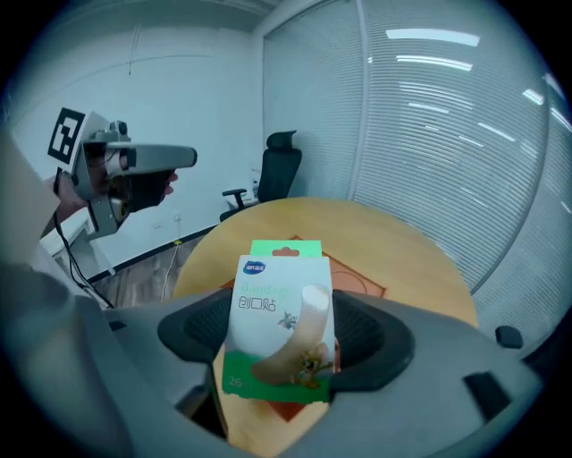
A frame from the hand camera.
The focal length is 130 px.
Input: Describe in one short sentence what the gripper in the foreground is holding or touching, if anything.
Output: The gripper is holding a white and green box of adhesive bandages.
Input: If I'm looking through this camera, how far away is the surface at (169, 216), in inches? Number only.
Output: 50.9
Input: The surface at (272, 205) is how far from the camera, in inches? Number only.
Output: 27.9
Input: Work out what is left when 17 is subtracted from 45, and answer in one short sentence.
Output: Subtracting 17 from 45 leaves 28.
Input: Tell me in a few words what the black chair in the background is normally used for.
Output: Sitting on
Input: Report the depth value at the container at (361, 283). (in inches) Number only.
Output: 9.3
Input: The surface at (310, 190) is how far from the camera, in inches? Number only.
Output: 47.3
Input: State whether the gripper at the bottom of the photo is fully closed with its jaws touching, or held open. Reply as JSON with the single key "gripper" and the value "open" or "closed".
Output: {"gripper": "open"}
